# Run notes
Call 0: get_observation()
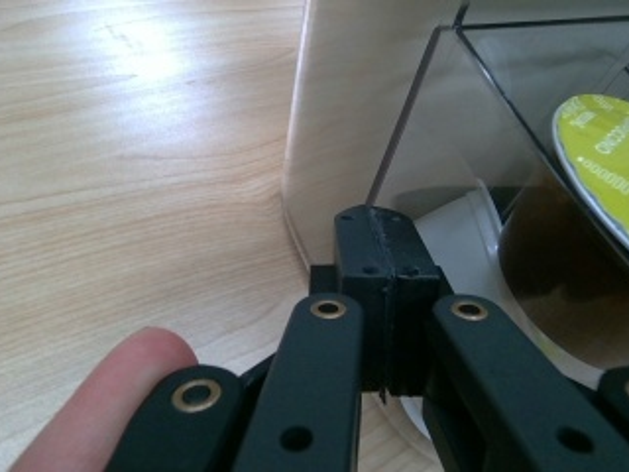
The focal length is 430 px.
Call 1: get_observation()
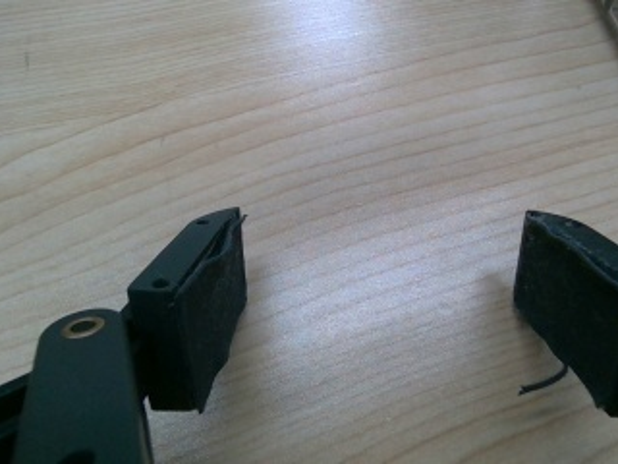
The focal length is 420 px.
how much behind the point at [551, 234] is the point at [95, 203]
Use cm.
~4.9 centimetres

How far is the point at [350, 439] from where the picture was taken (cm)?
~9.4 centimetres

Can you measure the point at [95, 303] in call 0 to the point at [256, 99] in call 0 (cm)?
~14.1 centimetres

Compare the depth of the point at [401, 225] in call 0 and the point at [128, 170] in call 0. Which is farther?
the point at [128, 170] in call 0

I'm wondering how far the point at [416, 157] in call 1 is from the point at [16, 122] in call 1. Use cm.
~13.0 centimetres

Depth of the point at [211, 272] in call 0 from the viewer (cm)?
~17.4 centimetres

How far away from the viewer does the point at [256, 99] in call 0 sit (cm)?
~24.2 centimetres

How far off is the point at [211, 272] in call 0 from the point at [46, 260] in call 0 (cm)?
~6.1 centimetres

